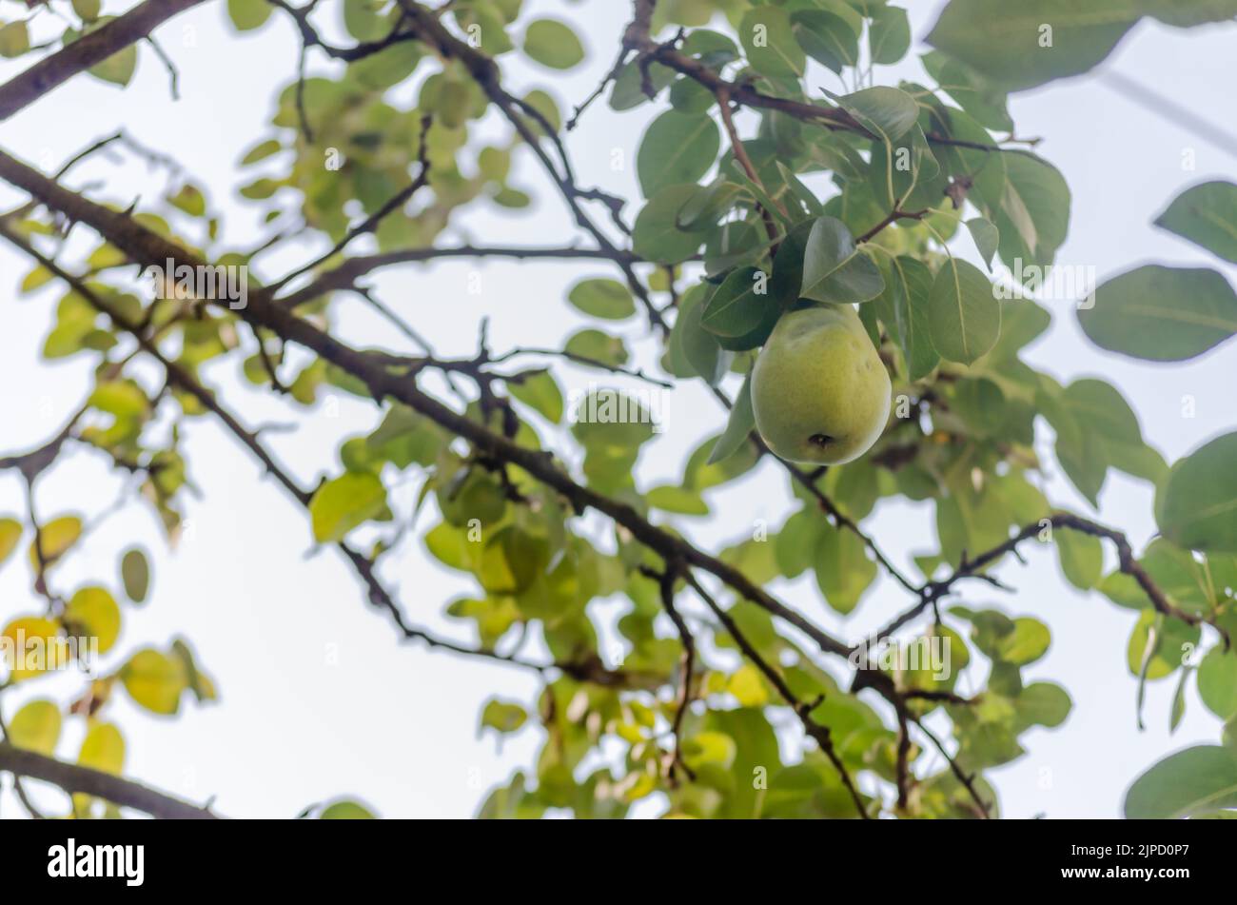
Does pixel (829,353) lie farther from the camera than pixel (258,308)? no
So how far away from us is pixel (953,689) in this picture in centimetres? I'd estimate 93 centimetres.
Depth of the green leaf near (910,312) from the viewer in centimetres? Its depth is about 70 centimetres.
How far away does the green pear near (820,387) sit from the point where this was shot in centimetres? About 65 centimetres.
